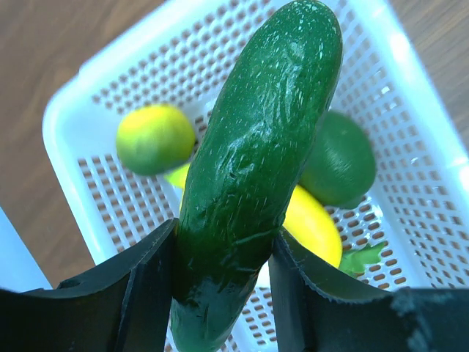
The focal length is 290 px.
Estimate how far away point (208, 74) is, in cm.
25.5
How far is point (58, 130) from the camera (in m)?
0.23
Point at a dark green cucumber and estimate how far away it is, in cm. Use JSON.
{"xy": [248, 164], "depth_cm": 10.0}
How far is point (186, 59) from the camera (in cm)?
23.0
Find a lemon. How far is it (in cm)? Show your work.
Position in the image: (155, 138)
Endpoints: (117, 153), (190, 124)
Apparent span = √((190 - 117)² + (153 - 124)²) = 79 px
Actual span ≈ 7.1 cm
Depth = focal length · actual span / apparent span = 290 · 7.1 / 79 = 26.1 cm
